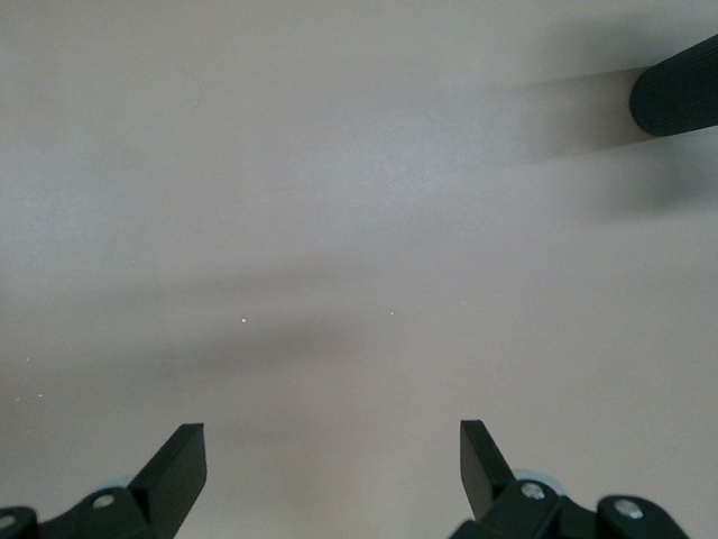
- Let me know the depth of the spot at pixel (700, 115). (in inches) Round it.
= 19
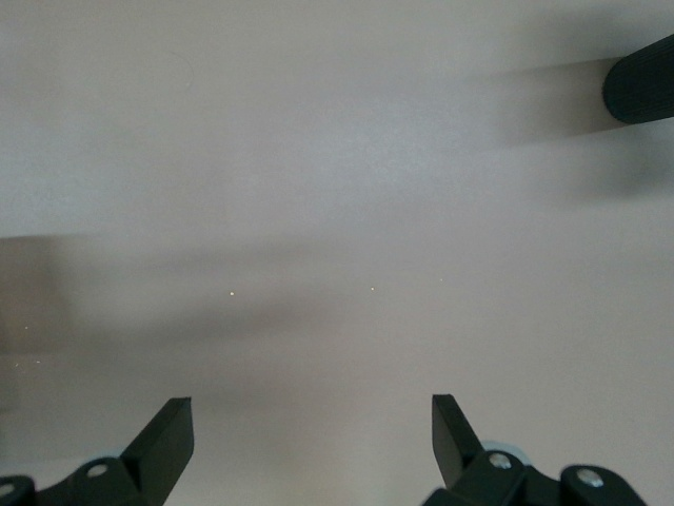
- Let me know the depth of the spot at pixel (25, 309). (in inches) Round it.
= 24
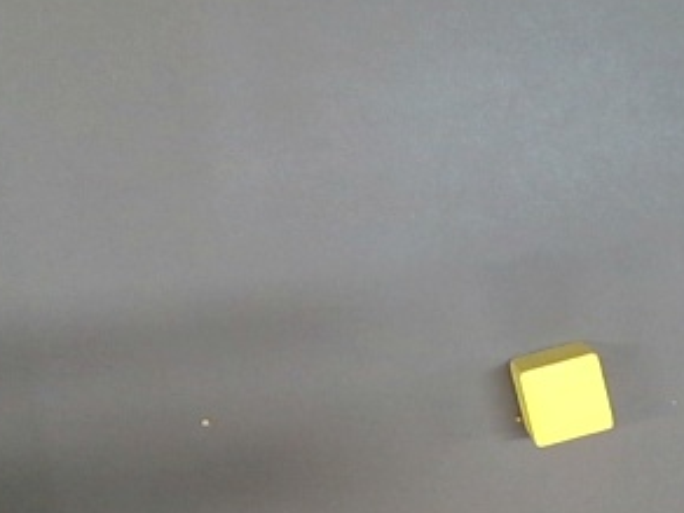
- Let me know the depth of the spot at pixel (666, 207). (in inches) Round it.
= 23
